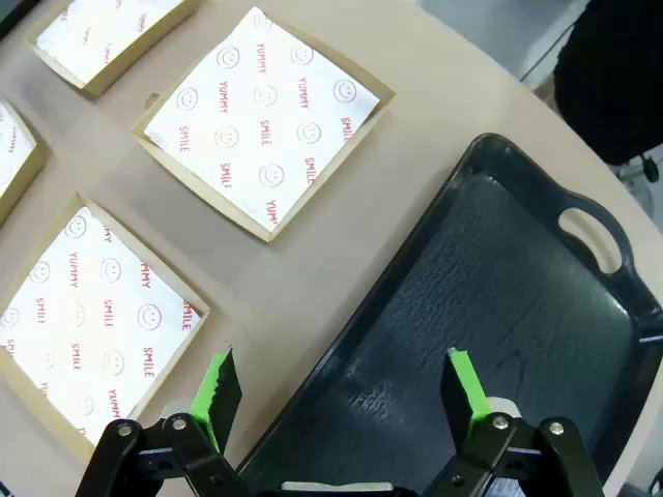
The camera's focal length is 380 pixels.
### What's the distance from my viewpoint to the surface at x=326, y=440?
23.1 centimeters.

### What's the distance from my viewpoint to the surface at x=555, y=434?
7.9 centimeters.

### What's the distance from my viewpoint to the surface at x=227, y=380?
12.2 centimeters.

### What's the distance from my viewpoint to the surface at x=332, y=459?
22.9 centimeters.

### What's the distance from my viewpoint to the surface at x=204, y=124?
25.5 centimeters.

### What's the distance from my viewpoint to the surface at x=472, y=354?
25.5 centimeters.

